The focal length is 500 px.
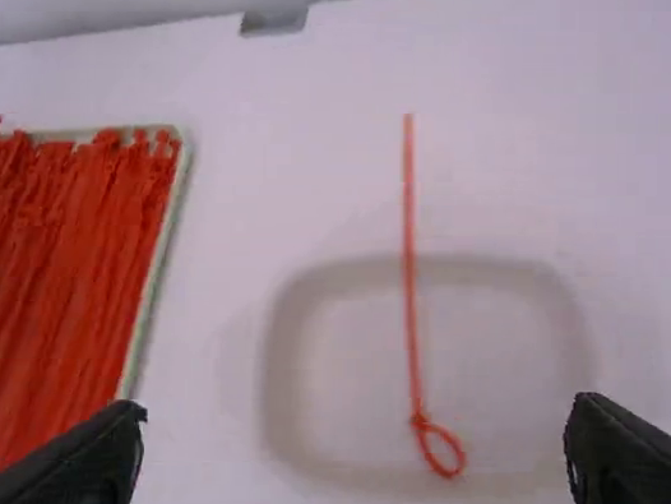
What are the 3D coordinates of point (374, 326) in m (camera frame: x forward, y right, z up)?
(0.327, 0.026, -0.048)

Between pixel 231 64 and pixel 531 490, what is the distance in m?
0.405

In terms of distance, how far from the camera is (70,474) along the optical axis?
0.245 feet

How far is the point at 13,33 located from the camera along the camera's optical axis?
0.569 m

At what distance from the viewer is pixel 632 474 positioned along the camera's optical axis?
0.074 meters

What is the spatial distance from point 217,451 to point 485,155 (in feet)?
0.889

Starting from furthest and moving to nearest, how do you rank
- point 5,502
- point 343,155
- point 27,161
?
point 27,161 → point 343,155 → point 5,502

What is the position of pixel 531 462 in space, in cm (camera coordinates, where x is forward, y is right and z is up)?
(27.3, 10.8, -11.6)

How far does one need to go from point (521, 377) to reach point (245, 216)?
0.227 metres

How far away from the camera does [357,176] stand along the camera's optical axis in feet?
1.228

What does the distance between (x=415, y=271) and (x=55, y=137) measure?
36.8 cm

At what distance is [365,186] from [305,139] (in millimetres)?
69

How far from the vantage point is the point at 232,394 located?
33.9 centimetres

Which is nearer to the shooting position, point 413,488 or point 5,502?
point 5,502

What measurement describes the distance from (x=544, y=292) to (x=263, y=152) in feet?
0.782

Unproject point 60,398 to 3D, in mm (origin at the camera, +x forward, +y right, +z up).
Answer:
(363, -196, -105)

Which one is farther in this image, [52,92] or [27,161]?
[52,92]

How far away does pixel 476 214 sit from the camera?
1.109 feet

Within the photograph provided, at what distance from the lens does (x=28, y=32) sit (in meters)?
0.564

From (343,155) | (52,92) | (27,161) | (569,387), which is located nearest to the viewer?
(569,387)

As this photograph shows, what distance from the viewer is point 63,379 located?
368mm

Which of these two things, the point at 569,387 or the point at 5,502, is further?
the point at 569,387

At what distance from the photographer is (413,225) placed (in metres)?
0.348
